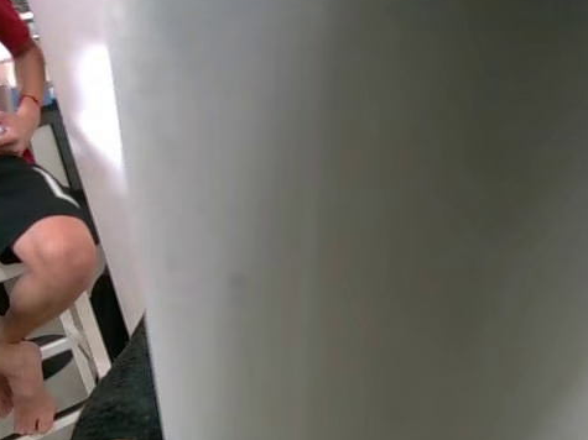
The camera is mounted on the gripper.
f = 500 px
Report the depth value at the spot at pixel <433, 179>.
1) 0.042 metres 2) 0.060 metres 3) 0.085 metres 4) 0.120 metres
1
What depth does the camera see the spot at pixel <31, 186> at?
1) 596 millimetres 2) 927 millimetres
2
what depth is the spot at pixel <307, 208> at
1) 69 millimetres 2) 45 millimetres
2
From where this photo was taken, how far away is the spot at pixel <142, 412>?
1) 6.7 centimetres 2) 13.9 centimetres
1
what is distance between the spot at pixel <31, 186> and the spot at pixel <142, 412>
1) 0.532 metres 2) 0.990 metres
2
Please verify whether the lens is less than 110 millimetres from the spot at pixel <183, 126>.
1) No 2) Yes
2
